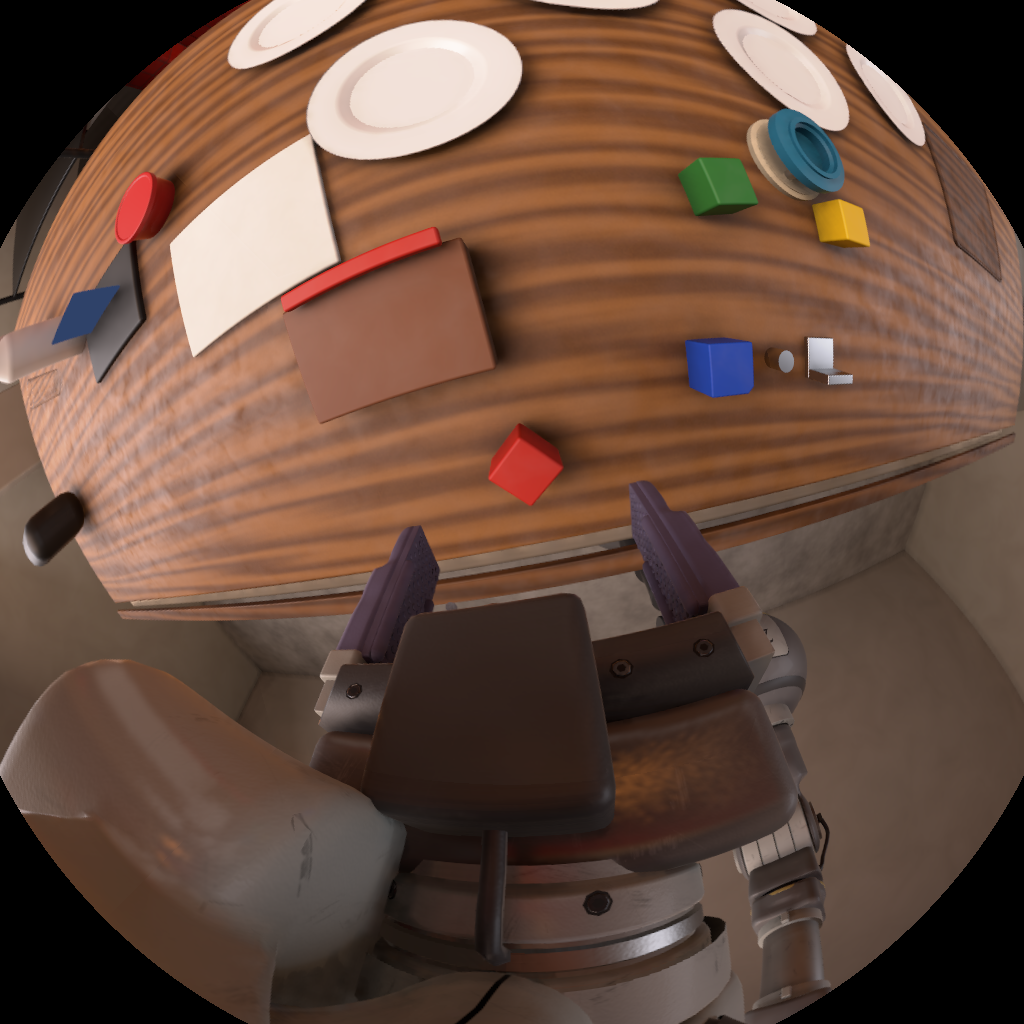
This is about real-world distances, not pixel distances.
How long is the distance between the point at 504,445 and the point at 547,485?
2.28 inches

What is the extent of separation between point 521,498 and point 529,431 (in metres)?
0.07

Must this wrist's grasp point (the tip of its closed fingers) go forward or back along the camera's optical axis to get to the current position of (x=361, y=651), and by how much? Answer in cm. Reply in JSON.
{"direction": "back", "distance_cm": 6.4}

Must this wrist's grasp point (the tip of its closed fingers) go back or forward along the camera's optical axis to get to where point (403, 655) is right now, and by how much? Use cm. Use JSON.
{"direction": "back", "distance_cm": 10.8}

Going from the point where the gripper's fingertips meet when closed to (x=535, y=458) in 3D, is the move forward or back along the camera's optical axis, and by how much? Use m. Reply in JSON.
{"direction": "forward", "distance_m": 0.141}

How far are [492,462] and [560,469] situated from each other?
0.228 feet

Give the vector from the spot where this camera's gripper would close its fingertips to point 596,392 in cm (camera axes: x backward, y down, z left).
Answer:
(-15.8, -12.4, -7.4)

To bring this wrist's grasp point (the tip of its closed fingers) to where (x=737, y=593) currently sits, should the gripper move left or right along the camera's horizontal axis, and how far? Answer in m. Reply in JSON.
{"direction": "right", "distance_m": 0.052}

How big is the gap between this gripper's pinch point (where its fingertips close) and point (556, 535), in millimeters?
246

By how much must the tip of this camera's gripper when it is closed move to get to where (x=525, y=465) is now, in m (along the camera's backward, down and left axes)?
(-0.145, -0.049, -0.004)

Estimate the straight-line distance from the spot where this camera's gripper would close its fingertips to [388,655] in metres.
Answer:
0.08

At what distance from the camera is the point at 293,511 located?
15.30 inches

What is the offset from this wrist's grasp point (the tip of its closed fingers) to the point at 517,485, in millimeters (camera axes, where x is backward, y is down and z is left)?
(-155, -32, 2)

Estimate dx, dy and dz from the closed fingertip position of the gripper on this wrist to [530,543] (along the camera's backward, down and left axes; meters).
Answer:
(-0.249, 0.029, -0.014)

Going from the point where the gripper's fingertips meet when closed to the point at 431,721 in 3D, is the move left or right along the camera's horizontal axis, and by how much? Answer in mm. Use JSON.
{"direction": "left", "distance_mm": 18}

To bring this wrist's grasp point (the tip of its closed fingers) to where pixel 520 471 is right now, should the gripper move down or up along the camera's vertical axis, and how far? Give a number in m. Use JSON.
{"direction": "up", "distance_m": 0.044}

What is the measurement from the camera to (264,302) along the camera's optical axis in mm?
252

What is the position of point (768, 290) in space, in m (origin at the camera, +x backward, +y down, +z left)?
(-0.243, -0.235, -0.272)

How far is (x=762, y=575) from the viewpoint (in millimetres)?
1682

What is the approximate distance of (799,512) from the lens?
0.36 meters
